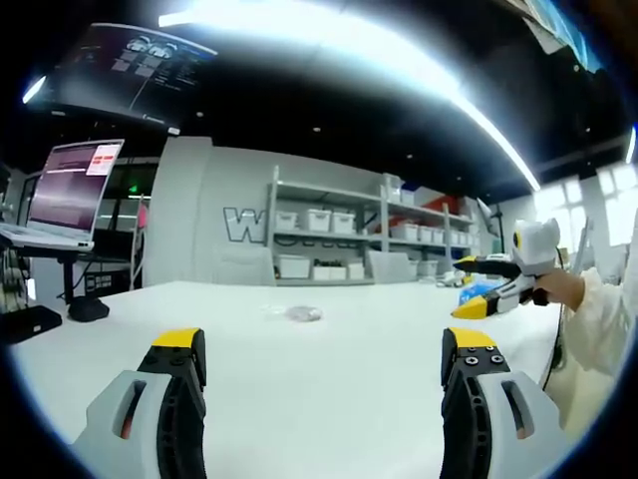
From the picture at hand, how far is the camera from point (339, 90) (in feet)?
7.201

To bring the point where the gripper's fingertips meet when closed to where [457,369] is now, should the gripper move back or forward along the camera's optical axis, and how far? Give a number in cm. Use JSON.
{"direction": "back", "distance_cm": 6.3}

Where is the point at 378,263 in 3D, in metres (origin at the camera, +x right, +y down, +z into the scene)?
(0.442, 0.188, 1.635)

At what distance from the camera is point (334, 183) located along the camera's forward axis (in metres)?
3.879

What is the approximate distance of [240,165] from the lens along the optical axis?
10.510 feet

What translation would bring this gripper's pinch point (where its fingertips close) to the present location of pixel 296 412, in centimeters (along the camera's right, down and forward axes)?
(-2.0, 9.7, 1.1)

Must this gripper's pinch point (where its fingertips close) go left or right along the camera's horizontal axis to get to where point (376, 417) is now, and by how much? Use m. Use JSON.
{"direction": "right", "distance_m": 0.047}

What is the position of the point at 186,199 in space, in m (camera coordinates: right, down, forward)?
(-2.042, -0.619, 2.658)

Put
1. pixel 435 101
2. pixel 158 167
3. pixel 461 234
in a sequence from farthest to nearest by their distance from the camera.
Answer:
pixel 461 234, pixel 158 167, pixel 435 101

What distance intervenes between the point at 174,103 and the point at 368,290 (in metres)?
3.384

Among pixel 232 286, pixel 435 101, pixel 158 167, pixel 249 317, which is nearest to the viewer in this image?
pixel 249 317

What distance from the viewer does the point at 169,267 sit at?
243.3cm

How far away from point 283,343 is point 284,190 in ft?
9.124

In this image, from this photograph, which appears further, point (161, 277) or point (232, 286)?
point (161, 277)

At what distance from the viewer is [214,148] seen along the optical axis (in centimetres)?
303.7

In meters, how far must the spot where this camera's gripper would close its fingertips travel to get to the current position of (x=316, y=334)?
0.277

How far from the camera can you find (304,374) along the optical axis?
8.27 inches

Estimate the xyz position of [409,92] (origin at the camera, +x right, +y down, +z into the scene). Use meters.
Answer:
(1.122, -1.918, 2.073)

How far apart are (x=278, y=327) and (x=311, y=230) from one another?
92.32 inches

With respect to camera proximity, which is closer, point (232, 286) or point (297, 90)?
point (232, 286)

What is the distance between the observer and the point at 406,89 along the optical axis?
80.10 inches

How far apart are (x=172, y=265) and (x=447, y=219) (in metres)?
4.820

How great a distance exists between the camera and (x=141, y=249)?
219.5 cm

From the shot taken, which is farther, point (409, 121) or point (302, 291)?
point (409, 121)

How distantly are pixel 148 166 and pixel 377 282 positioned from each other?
158.47 inches

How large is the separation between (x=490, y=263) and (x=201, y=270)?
128.11 inches

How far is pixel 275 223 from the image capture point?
2.760 meters
